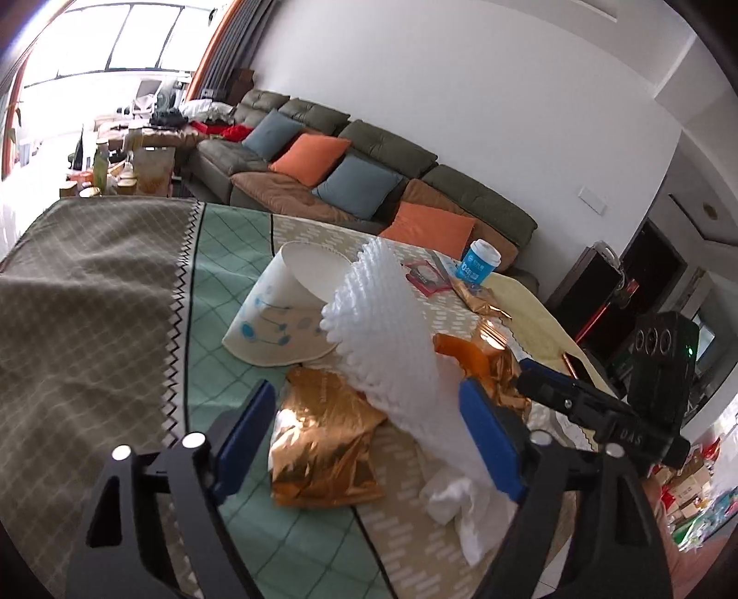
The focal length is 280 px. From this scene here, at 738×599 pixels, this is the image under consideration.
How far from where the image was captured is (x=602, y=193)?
1.153 meters

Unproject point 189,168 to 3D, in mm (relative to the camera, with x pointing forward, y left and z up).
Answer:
(1657, 1383, 1054)

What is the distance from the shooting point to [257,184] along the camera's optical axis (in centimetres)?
131.1

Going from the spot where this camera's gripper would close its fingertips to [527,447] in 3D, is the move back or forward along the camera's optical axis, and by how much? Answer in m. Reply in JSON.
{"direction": "back", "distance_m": 0.063}

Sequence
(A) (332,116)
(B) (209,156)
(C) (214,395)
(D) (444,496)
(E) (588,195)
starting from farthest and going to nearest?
(A) (332,116) → (B) (209,156) → (E) (588,195) → (C) (214,395) → (D) (444,496)

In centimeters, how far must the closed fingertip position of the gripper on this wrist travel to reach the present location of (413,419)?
3.2

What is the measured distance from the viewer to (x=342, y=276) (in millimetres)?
170

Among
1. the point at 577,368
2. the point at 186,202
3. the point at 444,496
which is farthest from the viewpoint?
the point at 577,368

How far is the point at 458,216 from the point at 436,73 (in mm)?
1134

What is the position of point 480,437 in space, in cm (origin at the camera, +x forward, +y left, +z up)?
(8.8, -3.9, -4.6)

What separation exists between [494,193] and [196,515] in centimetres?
168.8

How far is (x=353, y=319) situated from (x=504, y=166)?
68.36 inches

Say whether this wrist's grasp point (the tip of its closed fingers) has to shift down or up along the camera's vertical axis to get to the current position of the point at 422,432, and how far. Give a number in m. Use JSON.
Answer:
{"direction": "down", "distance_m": 0.028}

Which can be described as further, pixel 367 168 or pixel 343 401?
pixel 367 168

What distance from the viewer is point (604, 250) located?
3.497ft

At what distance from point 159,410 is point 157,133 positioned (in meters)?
2.255

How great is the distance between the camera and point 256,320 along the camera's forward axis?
0.510ft

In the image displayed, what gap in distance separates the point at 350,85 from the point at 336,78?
0.678ft

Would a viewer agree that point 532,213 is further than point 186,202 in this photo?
Yes

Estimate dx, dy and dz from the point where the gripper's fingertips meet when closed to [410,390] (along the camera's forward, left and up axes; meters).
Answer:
(0.004, -0.020, -0.006)

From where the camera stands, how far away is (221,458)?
0.062m

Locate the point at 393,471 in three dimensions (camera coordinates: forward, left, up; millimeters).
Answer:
(157, -14, -103)

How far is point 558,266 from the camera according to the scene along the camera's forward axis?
4.670 ft

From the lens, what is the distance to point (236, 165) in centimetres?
142.6

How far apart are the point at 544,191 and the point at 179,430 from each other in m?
1.814

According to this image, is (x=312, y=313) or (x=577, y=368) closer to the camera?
(x=312, y=313)

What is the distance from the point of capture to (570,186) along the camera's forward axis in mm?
1246
